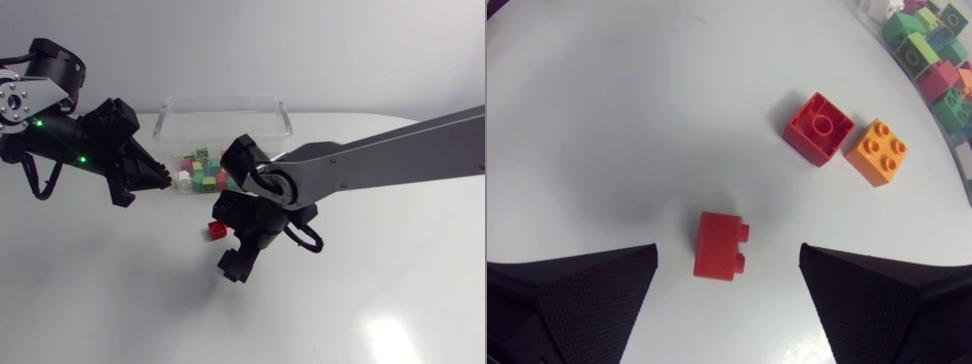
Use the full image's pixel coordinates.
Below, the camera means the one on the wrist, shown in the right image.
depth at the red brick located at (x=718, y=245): 12 cm.
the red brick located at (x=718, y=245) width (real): 2 cm.
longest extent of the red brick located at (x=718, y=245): 3 cm.
